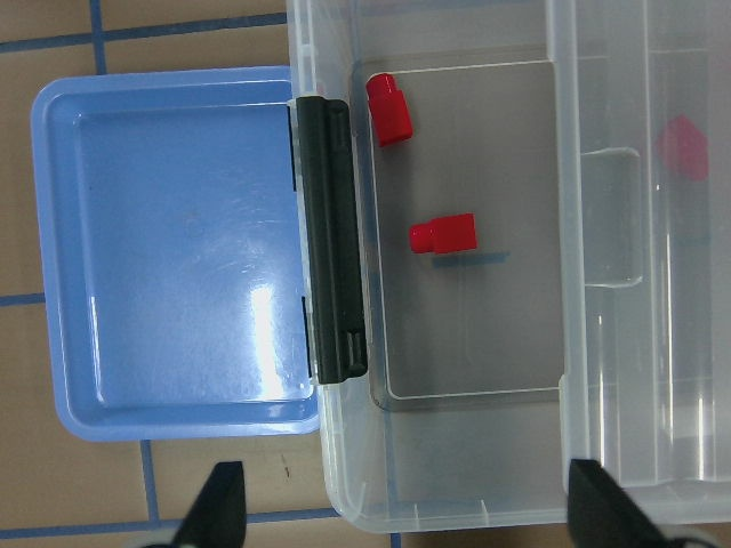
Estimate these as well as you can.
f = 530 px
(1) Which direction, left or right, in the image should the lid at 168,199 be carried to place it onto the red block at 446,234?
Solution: right
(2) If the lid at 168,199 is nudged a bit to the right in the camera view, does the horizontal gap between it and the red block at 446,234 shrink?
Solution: yes
